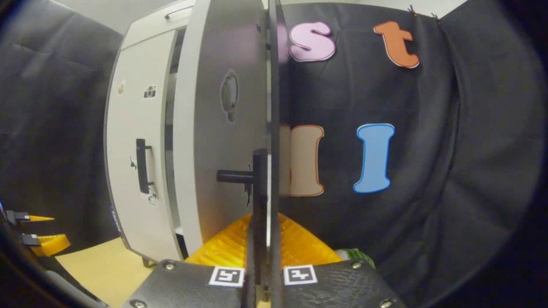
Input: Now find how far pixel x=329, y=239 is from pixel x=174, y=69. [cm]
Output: approximately 93.2 cm
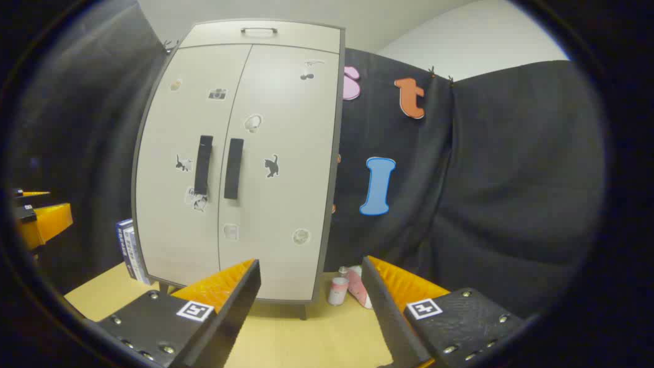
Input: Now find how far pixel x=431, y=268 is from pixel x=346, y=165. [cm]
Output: approximately 81.6 cm
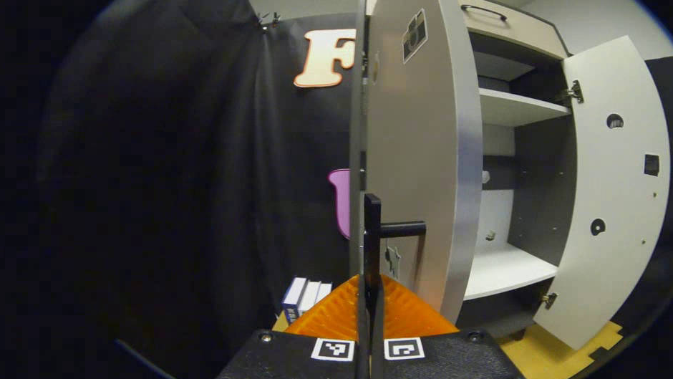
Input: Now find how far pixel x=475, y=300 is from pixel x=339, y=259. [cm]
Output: approximately 51.7 cm
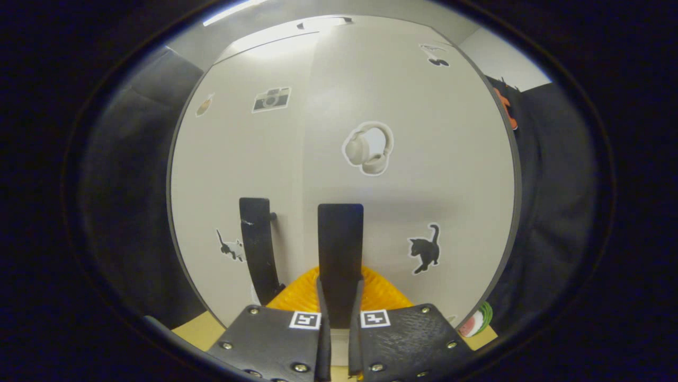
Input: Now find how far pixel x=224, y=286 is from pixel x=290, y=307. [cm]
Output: approximately 19.4 cm
